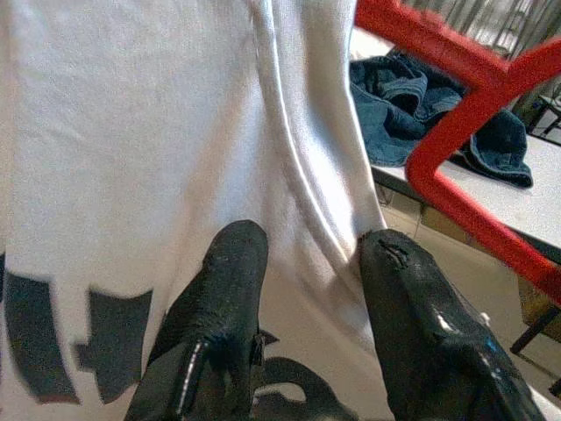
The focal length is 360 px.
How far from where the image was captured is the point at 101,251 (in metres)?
0.14

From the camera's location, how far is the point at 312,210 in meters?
0.10

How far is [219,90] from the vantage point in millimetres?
100

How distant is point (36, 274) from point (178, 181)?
0.08 meters

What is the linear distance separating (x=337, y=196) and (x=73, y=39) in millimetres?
90

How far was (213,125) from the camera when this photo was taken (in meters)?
0.10

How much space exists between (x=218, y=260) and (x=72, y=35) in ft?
0.27

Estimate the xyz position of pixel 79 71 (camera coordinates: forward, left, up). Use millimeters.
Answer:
(107, 62, 42)

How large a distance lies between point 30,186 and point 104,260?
1.44 inches

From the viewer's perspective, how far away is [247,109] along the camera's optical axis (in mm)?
99

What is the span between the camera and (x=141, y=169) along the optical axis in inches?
4.59

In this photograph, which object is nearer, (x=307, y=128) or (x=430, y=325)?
(x=430, y=325)

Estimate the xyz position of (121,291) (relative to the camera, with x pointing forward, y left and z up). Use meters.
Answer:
(0.142, 0.065, -0.032)

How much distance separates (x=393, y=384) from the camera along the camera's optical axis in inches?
2.70

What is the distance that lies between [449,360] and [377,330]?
0.074 feet

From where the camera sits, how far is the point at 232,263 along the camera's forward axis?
0.07m

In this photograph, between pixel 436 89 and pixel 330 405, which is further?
pixel 436 89

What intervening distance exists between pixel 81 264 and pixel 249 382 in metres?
0.10

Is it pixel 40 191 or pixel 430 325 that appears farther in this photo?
pixel 40 191

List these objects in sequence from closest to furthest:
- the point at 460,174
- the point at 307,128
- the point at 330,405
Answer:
the point at 307,128 → the point at 330,405 → the point at 460,174

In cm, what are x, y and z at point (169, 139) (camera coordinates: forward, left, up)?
(11.0, 3.5, 2.2)

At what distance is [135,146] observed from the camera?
11.4cm

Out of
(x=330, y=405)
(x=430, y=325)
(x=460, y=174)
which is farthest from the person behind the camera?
(x=460, y=174)
